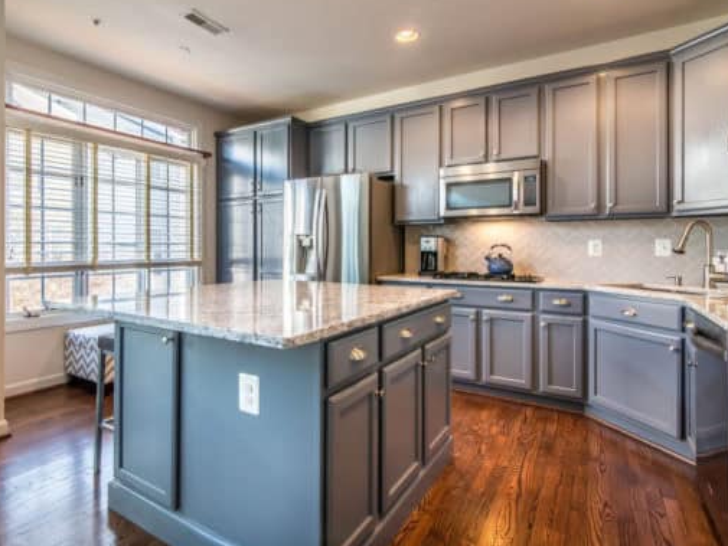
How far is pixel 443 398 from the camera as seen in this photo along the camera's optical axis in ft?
7.24

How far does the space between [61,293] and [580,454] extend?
3.98 meters

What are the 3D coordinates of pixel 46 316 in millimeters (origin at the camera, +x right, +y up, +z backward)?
(-2614, -356, -3386)

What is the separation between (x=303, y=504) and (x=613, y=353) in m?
2.29

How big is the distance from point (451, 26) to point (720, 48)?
1569 millimetres

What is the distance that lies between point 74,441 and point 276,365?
1931 mm

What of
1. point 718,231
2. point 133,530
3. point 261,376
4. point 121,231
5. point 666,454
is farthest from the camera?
point 121,231

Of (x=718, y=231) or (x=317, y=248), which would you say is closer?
(x=718, y=231)

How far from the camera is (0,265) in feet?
8.12

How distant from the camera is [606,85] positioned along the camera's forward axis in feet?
10.1

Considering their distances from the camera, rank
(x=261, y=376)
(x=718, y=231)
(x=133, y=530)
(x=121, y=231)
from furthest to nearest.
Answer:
(x=121, y=231), (x=718, y=231), (x=133, y=530), (x=261, y=376)

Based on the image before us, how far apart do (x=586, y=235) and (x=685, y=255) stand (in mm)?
638

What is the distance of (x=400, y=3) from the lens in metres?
2.70

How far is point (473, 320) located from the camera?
3287 millimetres

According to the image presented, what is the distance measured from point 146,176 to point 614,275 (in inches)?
164

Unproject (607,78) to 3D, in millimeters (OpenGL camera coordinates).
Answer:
(1718, 1379, -3070)

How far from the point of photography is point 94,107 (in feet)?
12.0

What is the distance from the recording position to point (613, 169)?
121 inches

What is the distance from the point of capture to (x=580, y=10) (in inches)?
111

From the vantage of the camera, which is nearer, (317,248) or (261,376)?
(261,376)

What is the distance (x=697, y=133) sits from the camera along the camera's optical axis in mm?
2674

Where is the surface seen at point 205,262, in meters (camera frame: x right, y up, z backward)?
(-1.80, 0.12, -4.73)

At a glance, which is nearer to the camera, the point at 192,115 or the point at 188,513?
the point at 188,513
